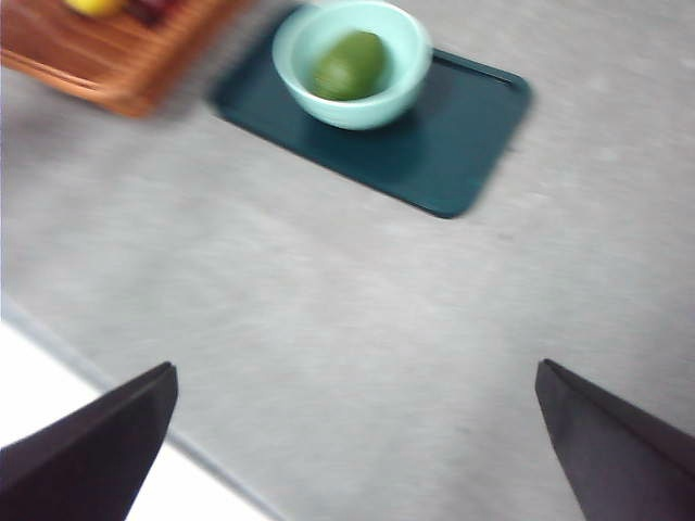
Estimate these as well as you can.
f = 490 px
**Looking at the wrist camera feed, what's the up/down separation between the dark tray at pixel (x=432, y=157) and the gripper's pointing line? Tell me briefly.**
0.2 centimeters up.

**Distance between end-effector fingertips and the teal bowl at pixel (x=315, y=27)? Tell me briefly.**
Looks like 37.5 centimeters.

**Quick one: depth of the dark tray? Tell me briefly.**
It's roughly 41.6 centimeters from the lens.

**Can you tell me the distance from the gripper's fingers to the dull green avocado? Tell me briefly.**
32.6 centimeters from the fingertips.

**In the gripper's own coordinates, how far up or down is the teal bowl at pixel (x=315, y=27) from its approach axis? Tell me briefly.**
Shift 10.5 centimeters up.

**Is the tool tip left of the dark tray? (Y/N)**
Y

